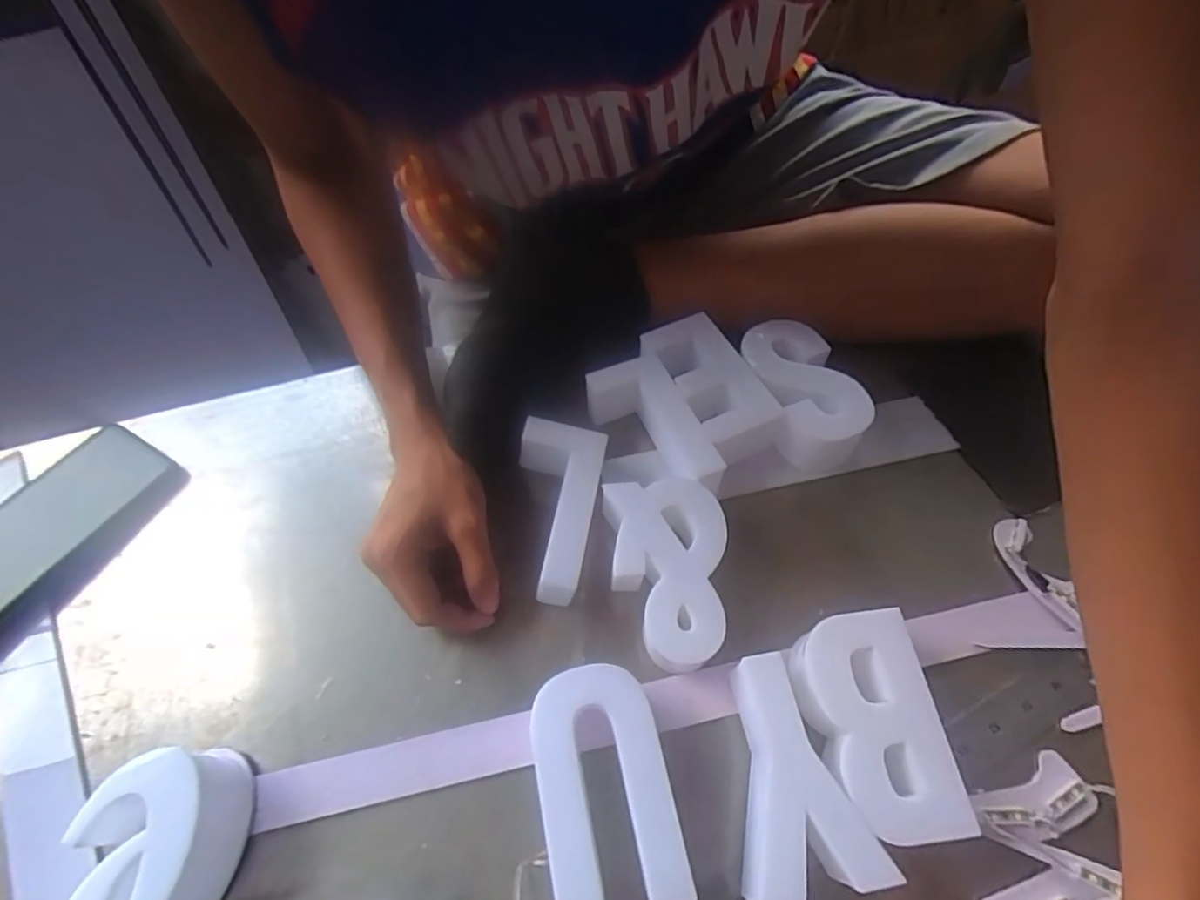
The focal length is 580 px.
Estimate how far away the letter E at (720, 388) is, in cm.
43.4
